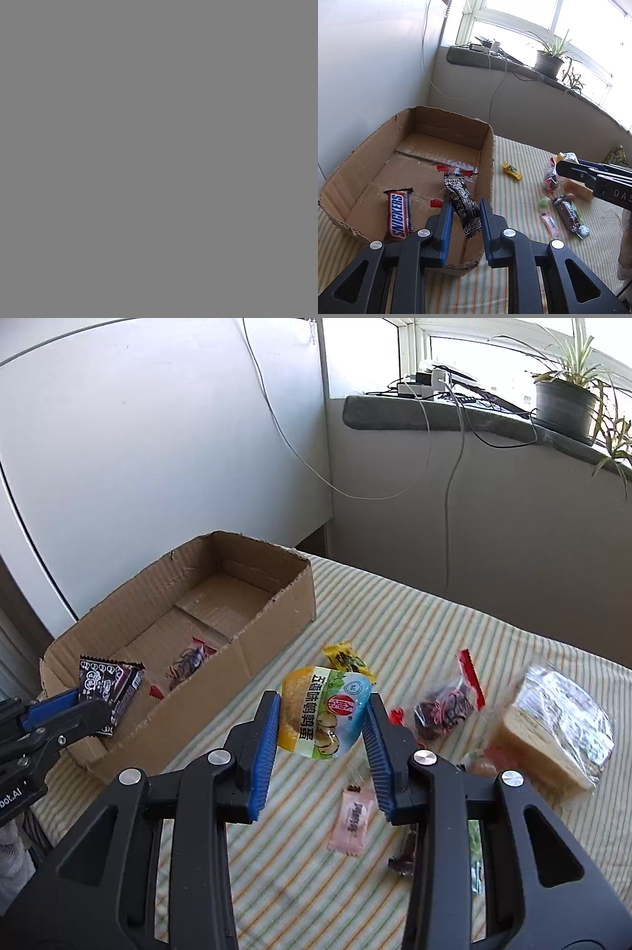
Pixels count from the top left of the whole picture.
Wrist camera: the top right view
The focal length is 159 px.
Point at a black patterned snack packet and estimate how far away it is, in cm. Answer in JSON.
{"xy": [462, 201], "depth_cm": 11.3}
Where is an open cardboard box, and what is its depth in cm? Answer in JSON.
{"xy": [490, 156], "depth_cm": 23.2}
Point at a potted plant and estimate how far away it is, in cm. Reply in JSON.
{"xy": [548, 59], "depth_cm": 54.2}
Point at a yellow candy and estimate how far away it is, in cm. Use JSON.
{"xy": [512, 171], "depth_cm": 29.7}
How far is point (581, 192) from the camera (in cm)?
28.6
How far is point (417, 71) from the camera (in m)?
0.460
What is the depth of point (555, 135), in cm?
73.4
